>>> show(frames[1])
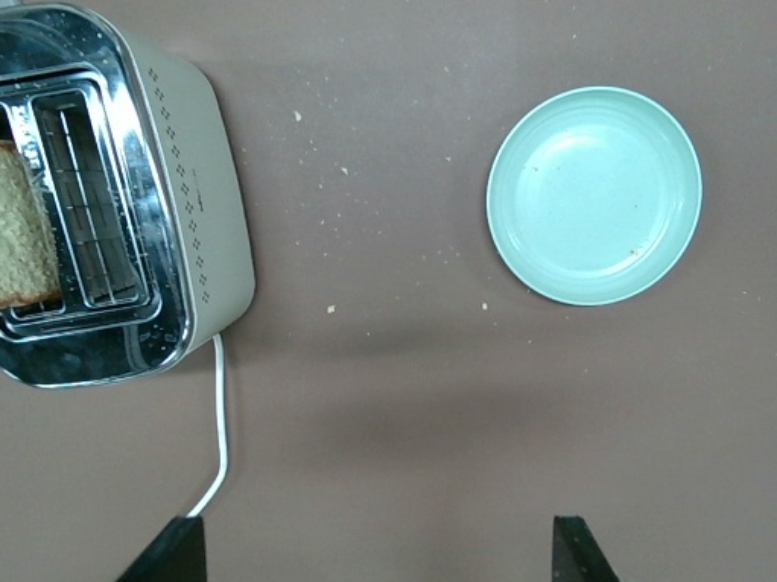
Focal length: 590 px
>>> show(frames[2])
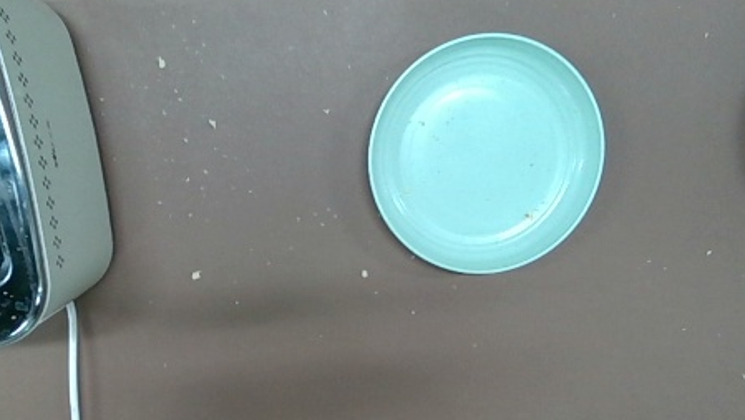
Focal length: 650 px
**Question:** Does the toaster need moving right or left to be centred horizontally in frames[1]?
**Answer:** Right

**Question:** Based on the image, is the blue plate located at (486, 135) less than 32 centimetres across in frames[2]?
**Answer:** Yes

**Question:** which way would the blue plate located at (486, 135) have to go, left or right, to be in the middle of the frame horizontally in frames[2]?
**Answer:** Left

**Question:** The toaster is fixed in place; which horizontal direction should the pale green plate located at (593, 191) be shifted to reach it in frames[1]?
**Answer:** Left

